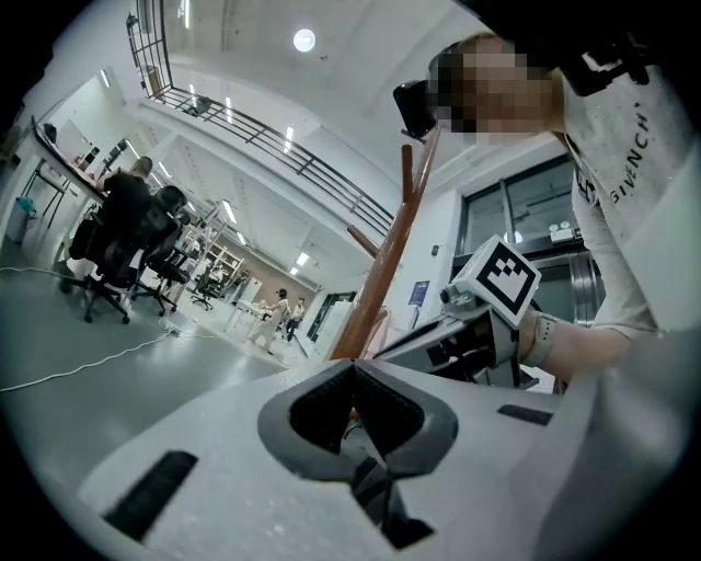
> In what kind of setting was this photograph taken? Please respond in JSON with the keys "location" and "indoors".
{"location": "large open workspace", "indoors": true}
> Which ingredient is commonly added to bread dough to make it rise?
Yeast.
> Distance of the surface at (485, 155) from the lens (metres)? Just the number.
2.43
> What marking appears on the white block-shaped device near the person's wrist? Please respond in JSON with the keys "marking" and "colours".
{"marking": "square fiducial-style pattern", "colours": ["black", "white"]}
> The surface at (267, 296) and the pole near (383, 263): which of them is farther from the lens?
surface at (267, 296)
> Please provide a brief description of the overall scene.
The photograph is a wide-angle, tilted view of a large indoor workspace with a railed upper level and ceiling lights. A person in a light-coloured top is close to the camera on the right, near a brown wooden stand with short branches. In the background, other people are visible, one of them seated, along with office chairs and work areas.
